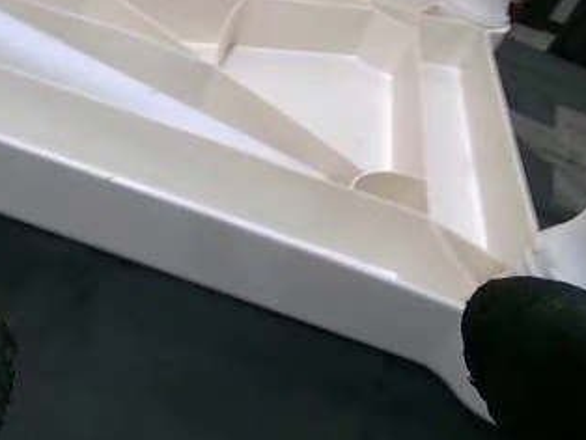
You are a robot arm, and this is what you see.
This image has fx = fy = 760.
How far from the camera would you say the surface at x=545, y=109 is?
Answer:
20.5 in.
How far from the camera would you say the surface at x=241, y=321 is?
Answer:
10.7 in.
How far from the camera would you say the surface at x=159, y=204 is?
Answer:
9.7 in.
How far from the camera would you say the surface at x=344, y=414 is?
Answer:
10.3 in.
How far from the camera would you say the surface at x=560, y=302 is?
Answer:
3.5 in.
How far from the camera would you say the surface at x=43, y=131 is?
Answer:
9.6 in.
